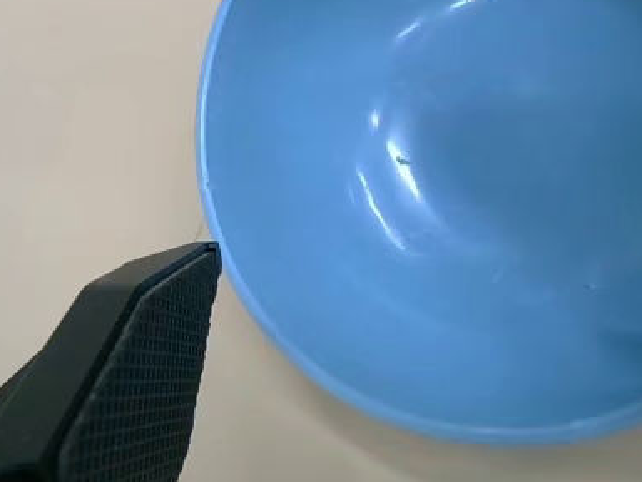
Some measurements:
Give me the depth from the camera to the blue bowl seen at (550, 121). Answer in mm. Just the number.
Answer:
167
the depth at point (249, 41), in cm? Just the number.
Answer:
18
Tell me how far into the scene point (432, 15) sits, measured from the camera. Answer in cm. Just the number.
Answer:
19
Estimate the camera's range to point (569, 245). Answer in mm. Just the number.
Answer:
159
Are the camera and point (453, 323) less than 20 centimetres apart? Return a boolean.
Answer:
True
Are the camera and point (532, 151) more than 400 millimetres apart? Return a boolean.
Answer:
False
